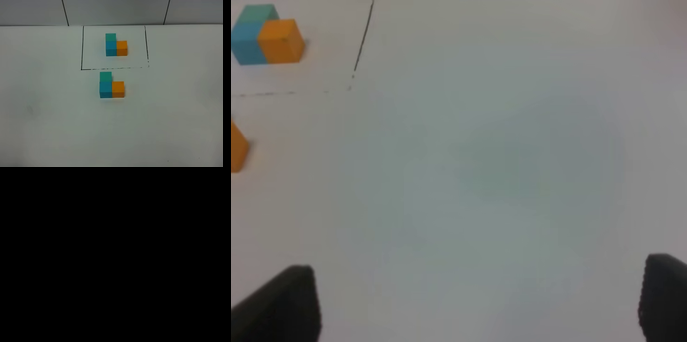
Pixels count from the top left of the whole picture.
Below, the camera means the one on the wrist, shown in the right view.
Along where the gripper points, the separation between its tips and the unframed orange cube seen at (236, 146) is thirty-three centimetres.
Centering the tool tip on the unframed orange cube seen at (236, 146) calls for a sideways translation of twenty-two centimetres to the left.
